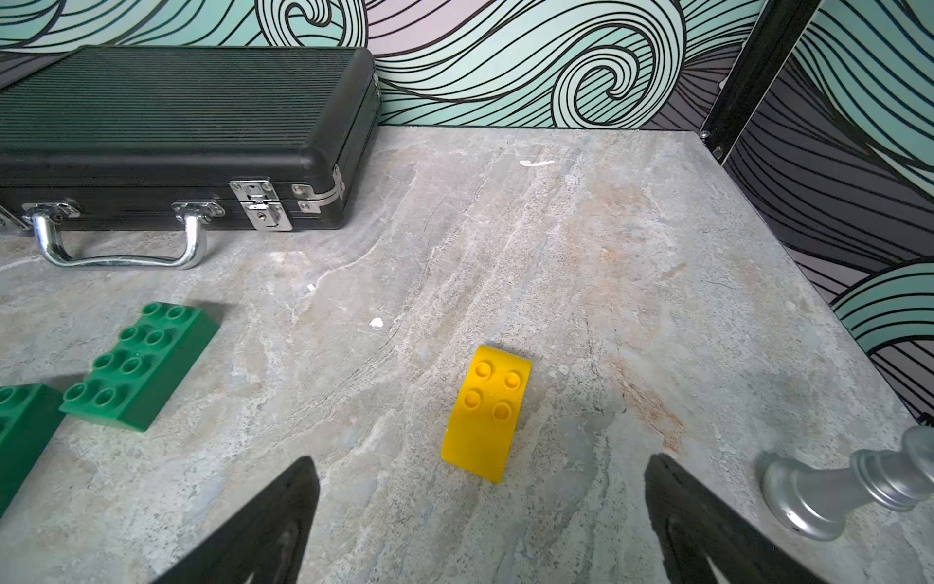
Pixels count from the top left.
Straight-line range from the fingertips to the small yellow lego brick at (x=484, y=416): 0.072 m.
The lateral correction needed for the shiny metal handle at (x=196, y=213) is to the left.
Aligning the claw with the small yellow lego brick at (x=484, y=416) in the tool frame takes 0.004 m right and 0.041 m down.
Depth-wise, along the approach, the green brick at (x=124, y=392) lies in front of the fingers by 0.066 m.
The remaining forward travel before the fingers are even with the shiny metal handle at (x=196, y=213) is 0.170 m.
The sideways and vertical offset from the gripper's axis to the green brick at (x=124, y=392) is 0.184 m left and 0.034 m down.
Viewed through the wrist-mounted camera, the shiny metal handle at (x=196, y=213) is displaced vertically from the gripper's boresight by 0.027 m up.
